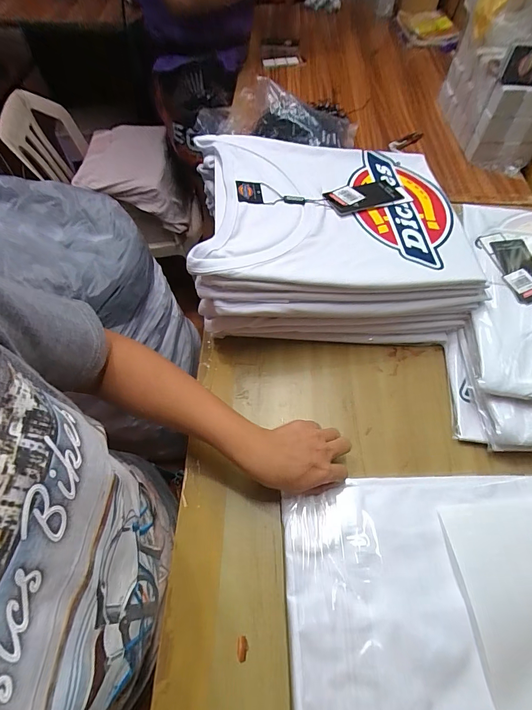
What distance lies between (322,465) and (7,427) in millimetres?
267

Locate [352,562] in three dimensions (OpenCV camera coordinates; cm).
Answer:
(8.5, 20.2, 34.7)

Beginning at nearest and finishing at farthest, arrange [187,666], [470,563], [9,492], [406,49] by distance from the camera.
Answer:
[9,492], [187,666], [470,563], [406,49]

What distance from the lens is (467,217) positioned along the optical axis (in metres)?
0.549

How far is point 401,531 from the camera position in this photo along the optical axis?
14.41 inches

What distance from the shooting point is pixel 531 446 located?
394mm

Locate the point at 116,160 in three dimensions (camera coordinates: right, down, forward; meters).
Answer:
(-0.471, -0.614, 1.123)

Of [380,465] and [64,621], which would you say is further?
[380,465]

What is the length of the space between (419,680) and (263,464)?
0.222m

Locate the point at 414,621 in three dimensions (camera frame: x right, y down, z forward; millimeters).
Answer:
(136, 244, 326)

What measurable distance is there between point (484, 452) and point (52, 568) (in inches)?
17.17

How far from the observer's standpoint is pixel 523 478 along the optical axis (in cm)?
40.1

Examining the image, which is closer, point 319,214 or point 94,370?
point 94,370

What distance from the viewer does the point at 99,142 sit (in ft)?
3.890

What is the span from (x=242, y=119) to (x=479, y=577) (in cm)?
85.2

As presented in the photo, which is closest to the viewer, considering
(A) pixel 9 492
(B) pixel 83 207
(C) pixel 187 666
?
(A) pixel 9 492

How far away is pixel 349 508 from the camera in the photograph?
1.231 ft

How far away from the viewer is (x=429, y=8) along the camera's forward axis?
119.9 cm

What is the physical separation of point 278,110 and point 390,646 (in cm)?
79.8

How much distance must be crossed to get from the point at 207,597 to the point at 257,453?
146mm

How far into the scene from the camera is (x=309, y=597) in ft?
1.091

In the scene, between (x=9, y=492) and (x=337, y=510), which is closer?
(x=9, y=492)

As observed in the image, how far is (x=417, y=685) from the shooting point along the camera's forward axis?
0.304m
